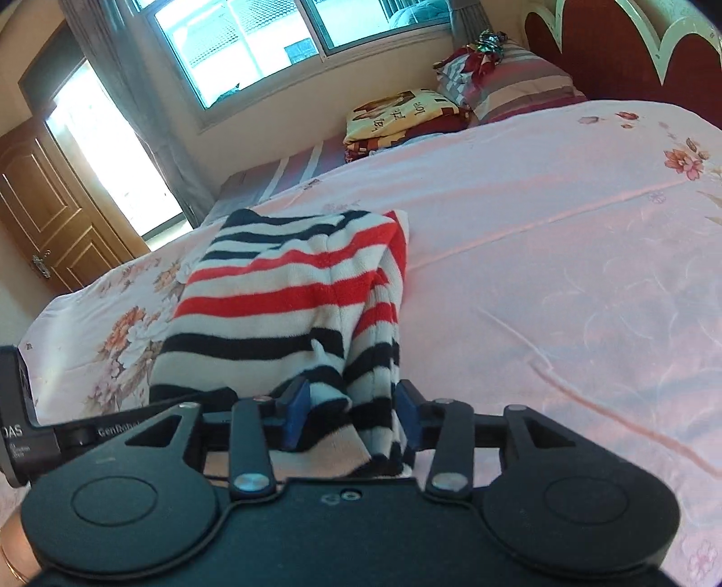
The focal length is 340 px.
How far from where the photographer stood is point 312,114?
1598mm

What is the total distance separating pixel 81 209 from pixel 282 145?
1636 millimetres

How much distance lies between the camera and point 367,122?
1266mm

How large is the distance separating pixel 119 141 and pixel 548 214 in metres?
3.08

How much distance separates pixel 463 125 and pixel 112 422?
1.30m

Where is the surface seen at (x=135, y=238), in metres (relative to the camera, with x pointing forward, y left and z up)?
(2.325, 1.826, 0.583)

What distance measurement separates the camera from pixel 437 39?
1.30 meters

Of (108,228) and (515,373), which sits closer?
(515,373)

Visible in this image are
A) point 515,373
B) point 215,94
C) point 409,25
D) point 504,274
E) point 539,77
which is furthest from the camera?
point 215,94

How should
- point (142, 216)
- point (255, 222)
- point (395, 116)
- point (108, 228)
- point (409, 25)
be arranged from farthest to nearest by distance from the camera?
point (142, 216)
point (108, 228)
point (409, 25)
point (395, 116)
point (255, 222)

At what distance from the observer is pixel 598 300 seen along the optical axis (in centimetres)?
19.1

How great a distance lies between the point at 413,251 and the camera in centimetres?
29.8

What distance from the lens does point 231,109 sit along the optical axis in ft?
5.22

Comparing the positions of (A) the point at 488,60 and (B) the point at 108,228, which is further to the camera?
(B) the point at 108,228

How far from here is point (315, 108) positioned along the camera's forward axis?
5.174 ft

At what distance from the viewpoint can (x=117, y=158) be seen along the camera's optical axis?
7.026ft

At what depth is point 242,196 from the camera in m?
1.49

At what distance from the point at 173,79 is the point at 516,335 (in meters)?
2.16

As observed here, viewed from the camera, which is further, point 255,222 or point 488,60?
point 488,60

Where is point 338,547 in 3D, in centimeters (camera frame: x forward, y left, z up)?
(4.2, 0.3, -3.7)

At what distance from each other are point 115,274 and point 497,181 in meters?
0.77

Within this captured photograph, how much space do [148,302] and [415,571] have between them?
0.54 metres

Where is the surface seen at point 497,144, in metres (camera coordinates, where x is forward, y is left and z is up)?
(0.380, -0.190, 0.218)
